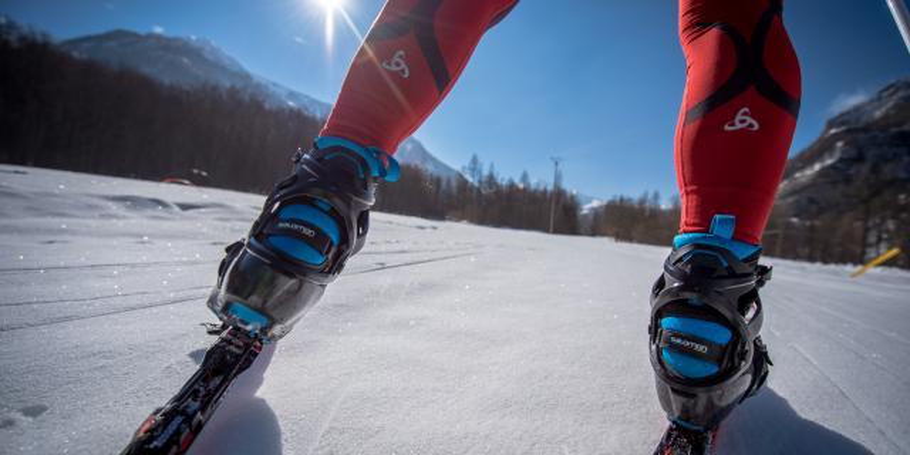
The ski boot at (300, 238) and the surface at (744, 3) sit about 22.8 inches from each other.
Seen from the camera, the ski boot at (300, 238) lies at a depth of 18.0 inches.
In the depth comparison of the surface at (744, 3) and the surface at (266, 253), the closer one is the surface at (266, 253).
A string stretched from the surface at (266, 253) to the surface at (324, 241) would measure 2.3 inches.
The camera sees the surface at (691, 384) at a depth of 17.1 inches.
The depth of the surface at (324, 241) is 18.3 inches.
